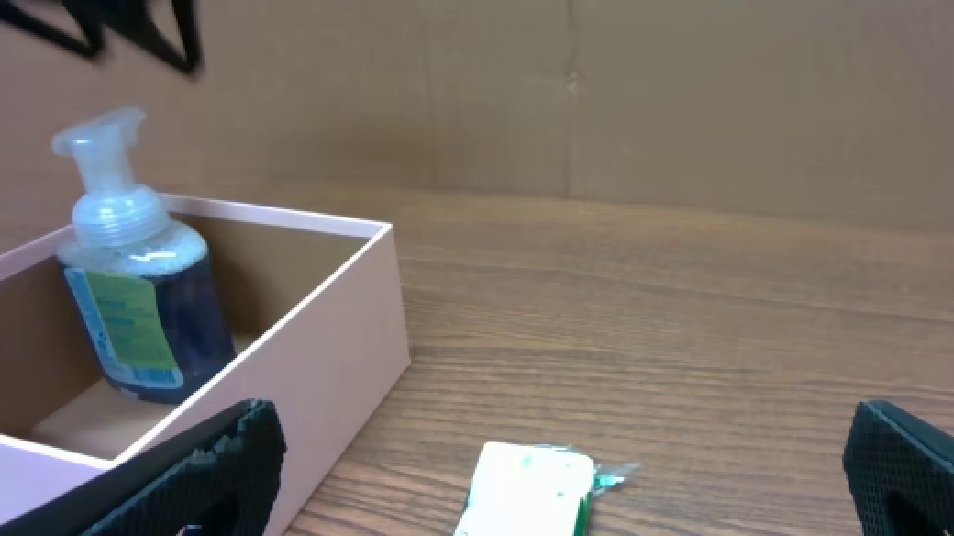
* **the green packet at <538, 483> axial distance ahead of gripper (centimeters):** 13.1
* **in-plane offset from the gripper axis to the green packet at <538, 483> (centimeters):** left by 0.9, then down by 15.9
